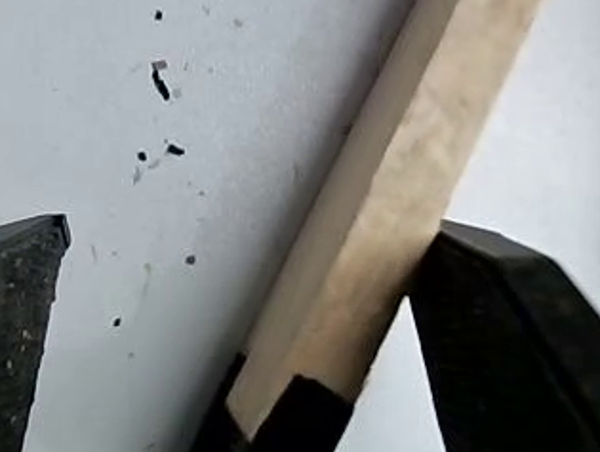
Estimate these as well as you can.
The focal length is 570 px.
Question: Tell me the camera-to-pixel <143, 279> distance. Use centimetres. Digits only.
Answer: 10.8

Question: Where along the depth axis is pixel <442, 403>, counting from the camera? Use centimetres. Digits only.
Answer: 8.8

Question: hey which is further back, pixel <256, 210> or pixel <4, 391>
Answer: pixel <256, 210>

